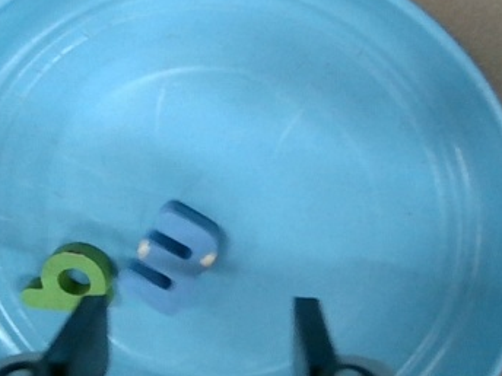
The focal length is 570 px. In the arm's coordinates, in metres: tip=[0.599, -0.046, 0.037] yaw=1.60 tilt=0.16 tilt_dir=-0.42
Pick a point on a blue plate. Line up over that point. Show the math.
Blue plate: at (346, 142)
Going straight down, the gripper lands at: (212, 280)
Gap right in the picture ≈ 0.046 m
Gap up in the picture ≈ 0.052 m
Picture right, in the arm's axes = (cos(yaw), sin(yaw)) = (cos(1.60), sin(1.60)) = (-0.029, 1.000)
Picture up, in the arm's axes = (-sin(yaw), cos(yaw)) = (-1.000, -0.029)
Move = gap right · picture right + gap up · picture up = 0.046 · (-0.029, 1.000) + 0.052 · (-1.000, -0.029) = (-0.053, 0.044) m
New position = tip + move = (0.599, -0.046) + (-0.053, 0.044) = (0.546, -0.002) m
Distance to move = √((-0.053)² + 0.044²) = 0.069 m
Already lined up (within 0.02 m)? 0.069 ≥ 0.02, so no
